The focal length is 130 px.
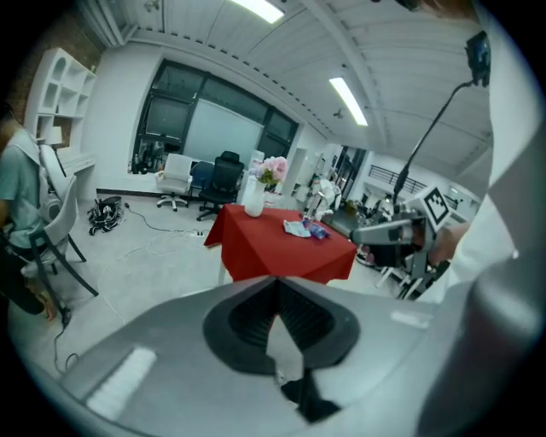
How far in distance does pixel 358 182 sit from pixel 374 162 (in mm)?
1578

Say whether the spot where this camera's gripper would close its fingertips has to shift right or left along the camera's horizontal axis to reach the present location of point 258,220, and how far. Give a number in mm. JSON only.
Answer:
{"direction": "left", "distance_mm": 99}

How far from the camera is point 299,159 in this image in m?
3.333

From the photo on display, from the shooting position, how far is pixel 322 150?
4.042 m

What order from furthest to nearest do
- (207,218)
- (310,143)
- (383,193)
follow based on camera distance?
(383,193)
(310,143)
(207,218)

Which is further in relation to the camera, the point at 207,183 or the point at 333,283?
the point at 207,183

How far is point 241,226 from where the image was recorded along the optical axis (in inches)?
23.18

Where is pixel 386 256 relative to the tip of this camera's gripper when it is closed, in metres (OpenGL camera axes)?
(0.210, -0.031, -0.089)

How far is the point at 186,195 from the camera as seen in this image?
227.9 cm

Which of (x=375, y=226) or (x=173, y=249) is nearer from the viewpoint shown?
(x=375, y=226)

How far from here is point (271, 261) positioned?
437mm

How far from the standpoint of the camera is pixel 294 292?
8.2 cm

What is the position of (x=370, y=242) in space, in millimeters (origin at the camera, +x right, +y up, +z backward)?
(163, -50, -186)

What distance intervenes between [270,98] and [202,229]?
311.3 centimetres

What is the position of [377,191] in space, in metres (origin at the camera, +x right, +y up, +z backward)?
(5.807, 1.223, -6.082)

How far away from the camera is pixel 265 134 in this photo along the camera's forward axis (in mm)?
2968

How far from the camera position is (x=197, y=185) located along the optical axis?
6.644ft

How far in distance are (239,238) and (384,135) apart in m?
3.502

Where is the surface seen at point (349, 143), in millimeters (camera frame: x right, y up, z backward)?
(2343, 2175, -3414)

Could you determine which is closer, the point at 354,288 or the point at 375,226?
the point at 375,226

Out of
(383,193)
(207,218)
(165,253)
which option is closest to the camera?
(165,253)

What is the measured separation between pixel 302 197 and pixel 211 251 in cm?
285.1

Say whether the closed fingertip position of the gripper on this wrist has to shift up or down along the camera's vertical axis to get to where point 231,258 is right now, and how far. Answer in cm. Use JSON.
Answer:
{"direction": "down", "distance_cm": 17.6}

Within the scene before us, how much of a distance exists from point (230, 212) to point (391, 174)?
8423mm

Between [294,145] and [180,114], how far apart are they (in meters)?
2.926

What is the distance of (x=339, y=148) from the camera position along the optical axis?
15.175 feet

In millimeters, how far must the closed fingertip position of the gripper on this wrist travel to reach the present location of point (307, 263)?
433
